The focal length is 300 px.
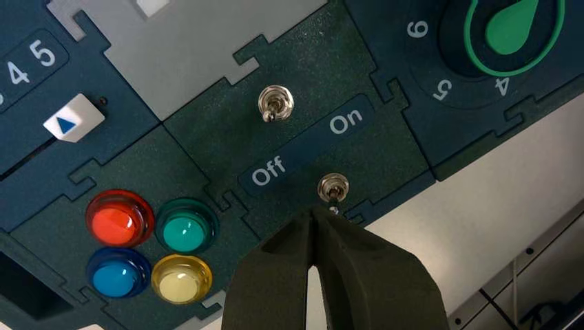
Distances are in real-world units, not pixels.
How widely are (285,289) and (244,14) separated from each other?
116mm

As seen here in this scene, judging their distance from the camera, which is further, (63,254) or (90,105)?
(63,254)

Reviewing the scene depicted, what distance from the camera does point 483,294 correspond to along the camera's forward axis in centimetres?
40.4

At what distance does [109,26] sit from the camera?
12.7 cm

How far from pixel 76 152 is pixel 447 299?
35.0cm

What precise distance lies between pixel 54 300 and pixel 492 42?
0.263 metres

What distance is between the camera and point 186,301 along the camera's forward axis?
0.544 ft

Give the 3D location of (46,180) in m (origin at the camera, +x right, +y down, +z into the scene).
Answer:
(-0.120, 0.007, 0.144)

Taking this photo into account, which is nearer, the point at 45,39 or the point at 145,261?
the point at 45,39

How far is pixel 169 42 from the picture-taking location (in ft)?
0.432

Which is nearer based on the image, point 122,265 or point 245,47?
point 245,47

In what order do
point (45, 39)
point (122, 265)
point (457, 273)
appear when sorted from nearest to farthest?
point (45, 39) → point (122, 265) → point (457, 273)

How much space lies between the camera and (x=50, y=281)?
0.162 m

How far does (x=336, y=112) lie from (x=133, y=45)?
0.319 ft

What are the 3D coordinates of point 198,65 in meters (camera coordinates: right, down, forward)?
(-0.042, -0.046, 0.136)

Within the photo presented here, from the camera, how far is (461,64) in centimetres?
13.5

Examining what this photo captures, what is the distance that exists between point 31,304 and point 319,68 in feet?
0.683

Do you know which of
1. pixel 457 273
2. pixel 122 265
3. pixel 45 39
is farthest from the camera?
pixel 457 273

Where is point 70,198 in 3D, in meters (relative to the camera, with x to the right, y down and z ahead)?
(-0.111, 0.016, 0.148)

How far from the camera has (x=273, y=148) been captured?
0.151 meters

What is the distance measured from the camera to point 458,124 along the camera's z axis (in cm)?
15.6

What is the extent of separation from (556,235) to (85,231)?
523mm

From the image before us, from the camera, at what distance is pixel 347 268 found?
81 millimetres
